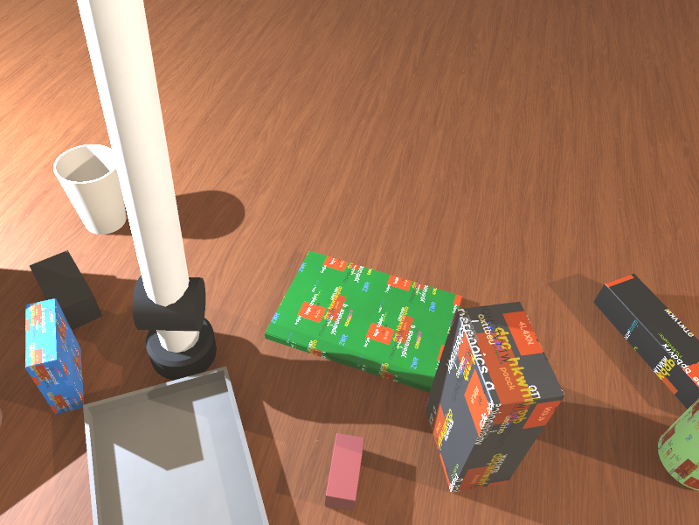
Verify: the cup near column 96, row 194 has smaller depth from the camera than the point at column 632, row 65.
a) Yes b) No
a)
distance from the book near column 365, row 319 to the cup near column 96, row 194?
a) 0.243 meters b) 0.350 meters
b)
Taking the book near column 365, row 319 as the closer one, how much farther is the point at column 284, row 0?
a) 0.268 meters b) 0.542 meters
b)
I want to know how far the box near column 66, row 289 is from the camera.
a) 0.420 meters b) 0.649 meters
b)
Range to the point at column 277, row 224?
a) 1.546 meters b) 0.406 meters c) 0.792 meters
c)
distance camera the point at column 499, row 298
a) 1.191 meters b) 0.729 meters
b)
